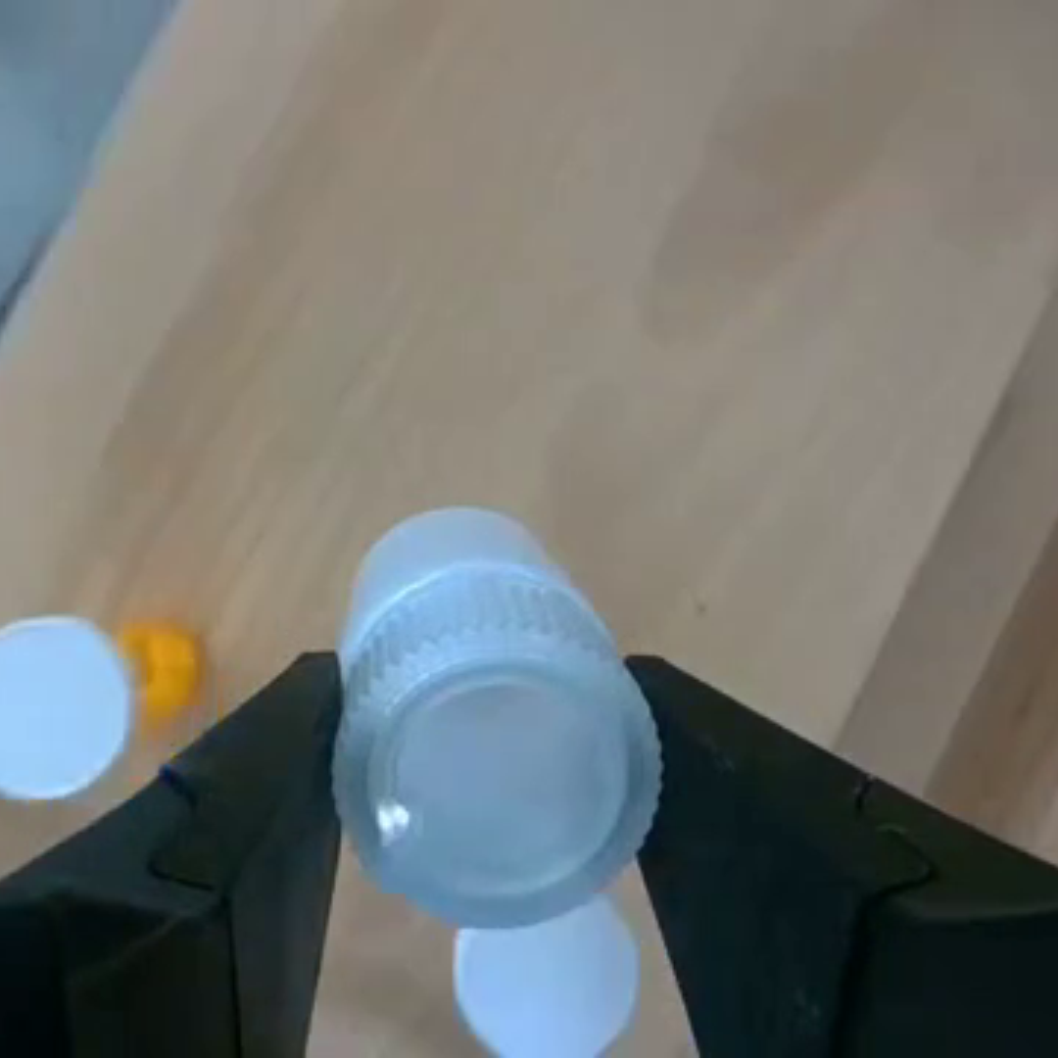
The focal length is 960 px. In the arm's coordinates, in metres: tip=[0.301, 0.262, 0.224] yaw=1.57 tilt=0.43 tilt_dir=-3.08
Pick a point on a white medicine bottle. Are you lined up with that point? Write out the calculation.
White medicine bottle: pixel (489, 733)
Going straight down, the gripper lands at: (499, 703)
Gap right in the image ≈ -0.002 m
Gap up in the image ≈ -0.001 m
Image right, in the arm's axes = (cos(yaw), sin(yaw)) = (cos(1.57), sin(1.57)) = (0.001, 1.000)
Image up, in the arm's axes = (-sin(yaw), cos(yaw)) = (-1.000, 0.001)
Move = gap right × image right + gap up × image up = -0.002 × (0.001, 1.000) + (-0.001) × (-1.000, 0.001) = (0.001, -0.002) m
New position = tip + move = (0.301, 0.262) + (0.001, -0.002) = (0.302, 0.260) m
Length of the move = √(0.001² + (-0.002)²) = 0.002 m
Lined up (within 0.02 m)? 0.002 < 0.02, so yes
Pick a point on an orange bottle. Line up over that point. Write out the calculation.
Orange bottle: pixel (48, 706)
Going straight down, the gripper lands at: (499, 703)
Gap right in the image ≈ -0.064 m
Gap up in the image ≈ -0.003 m
Image right, in the arm's axes = (cos(yaw), sin(yaw)) = (cos(1.57), sin(1.57)) = (0.001, 1.000)
Image up, in the arm's axes = (-sin(yaw), cos(yaw)) = (-1.000, 0.001)
Move = gap right × image right + gap up × image up = -0.064 × (0.001, 1.000) + (-0.003) × (-1.000, 0.001) = (0.003, -0.064) m
New position = tip + move = (0.301, 0.262) + (0.003, -0.064) = (0.304, 0.198) m
Length of the move = √(0.003² + (-0.064)²) = 0.064 m
Lined up before the move (within 0.02 m)? 0.064 ≥ 0.02, so no
